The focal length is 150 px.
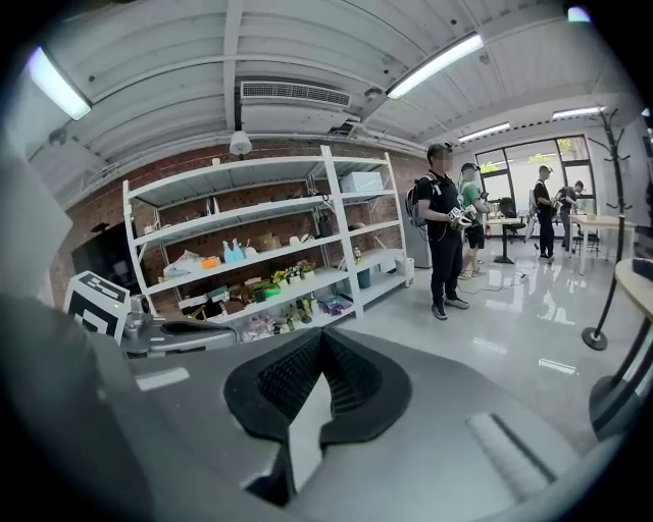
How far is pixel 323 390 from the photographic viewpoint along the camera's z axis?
978 mm

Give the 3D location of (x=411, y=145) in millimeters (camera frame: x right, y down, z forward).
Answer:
(1728, -2348, 2512)

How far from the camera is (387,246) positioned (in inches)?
110.36

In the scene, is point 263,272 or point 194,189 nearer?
point 194,189

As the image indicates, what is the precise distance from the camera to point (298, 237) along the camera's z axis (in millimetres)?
2022

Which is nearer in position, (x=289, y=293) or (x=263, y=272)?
(x=289, y=293)

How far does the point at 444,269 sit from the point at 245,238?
219.1 cm

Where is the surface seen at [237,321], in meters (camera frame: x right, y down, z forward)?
(-1.087, 0.751, 1.642)

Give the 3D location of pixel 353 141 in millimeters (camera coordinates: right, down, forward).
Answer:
(449, -2032, 2253)

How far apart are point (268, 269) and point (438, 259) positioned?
1.75m

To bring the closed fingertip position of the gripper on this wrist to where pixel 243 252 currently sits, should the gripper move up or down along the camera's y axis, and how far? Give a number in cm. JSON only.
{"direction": "up", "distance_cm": 11.9}

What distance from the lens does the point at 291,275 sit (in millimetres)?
1572

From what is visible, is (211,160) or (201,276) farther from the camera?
(211,160)

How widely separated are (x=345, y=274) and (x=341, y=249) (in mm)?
755

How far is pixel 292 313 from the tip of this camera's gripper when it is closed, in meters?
1.72

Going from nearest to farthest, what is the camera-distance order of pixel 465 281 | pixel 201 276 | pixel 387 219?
pixel 201 276
pixel 465 281
pixel 387 219

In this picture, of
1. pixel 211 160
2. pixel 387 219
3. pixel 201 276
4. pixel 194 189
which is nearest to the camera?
pixel 201 276

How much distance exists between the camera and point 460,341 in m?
0.98

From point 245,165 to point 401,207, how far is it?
2.67m

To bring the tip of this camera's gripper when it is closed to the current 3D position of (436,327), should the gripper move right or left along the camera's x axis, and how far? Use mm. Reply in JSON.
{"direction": "right", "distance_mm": 1053}

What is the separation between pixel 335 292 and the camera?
7.354 feet

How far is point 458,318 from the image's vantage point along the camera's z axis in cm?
122.4

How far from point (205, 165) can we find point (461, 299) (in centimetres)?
349.5

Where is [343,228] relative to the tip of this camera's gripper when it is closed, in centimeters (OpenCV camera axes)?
(17.0, -36.6, 144.2)

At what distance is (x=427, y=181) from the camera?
1.13 meters

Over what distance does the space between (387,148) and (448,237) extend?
2474mm

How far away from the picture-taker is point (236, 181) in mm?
1429
